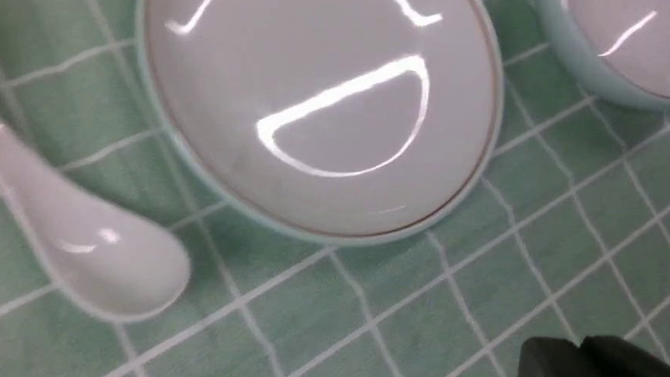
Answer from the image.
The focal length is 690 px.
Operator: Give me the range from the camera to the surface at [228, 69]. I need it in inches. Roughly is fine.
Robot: 12 in
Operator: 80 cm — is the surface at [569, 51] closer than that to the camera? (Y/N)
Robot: Y
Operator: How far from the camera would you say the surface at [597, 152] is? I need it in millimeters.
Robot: 402 mm
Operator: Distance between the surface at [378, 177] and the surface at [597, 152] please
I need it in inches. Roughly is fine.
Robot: 6 in
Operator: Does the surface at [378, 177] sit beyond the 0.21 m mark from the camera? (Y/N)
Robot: Y
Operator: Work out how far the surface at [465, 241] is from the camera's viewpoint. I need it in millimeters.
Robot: 342 mm
